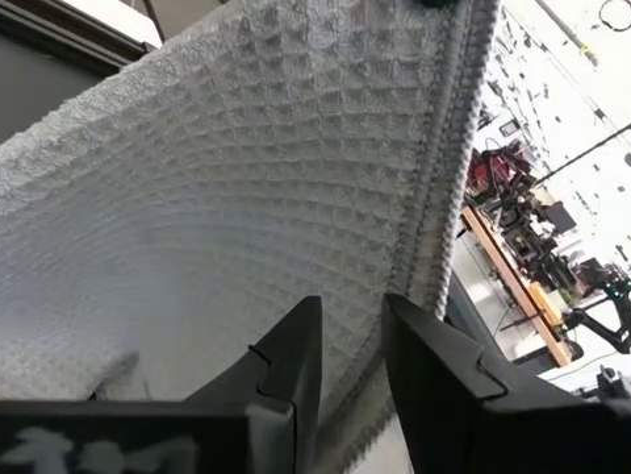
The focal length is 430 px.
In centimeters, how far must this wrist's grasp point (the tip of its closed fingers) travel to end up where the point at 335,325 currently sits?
1.9

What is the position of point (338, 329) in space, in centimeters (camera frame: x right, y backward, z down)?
(0.7, -12.5, 2.7)

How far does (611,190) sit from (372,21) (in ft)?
10.89

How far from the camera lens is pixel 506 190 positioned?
9.601 ft

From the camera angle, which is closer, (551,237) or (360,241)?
(360,241)

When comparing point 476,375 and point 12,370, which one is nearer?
point 476,375

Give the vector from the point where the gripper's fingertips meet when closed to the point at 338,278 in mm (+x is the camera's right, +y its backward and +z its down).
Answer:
(-2, -17, -7)

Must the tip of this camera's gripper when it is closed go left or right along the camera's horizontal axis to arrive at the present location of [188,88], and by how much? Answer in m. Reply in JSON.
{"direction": "left", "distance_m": 0.047}

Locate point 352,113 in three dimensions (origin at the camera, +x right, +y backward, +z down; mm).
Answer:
(10, -116, -33)

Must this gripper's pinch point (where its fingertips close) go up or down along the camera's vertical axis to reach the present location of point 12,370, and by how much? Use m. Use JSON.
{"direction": "down", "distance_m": 0.039}

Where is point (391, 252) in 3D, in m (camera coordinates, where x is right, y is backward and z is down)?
(0.021, -0.118, 0.004)

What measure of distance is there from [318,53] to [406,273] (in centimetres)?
6.3

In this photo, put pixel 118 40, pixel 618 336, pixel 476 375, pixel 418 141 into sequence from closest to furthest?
pixel 476 375, pixel 418 141, pixel 118 40, pixel 618 336

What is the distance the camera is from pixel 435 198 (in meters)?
0.11

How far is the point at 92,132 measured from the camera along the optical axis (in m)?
0.13

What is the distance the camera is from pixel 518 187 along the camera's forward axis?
116.88 inches

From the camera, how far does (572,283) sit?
255.3cm

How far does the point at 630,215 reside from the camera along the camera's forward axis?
269.1 centimetres

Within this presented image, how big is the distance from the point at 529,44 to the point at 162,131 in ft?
13.13

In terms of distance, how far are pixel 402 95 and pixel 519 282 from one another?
2431mm

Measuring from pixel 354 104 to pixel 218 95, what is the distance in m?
0.04

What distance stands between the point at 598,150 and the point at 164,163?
345.1cm

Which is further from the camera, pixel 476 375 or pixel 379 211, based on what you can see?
pixel 379 211

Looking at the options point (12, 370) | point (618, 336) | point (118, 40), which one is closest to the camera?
point (12, 370)

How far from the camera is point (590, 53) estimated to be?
10.073 feet

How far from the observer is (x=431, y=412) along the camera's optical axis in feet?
0.24

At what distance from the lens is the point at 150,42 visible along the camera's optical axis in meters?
0.55
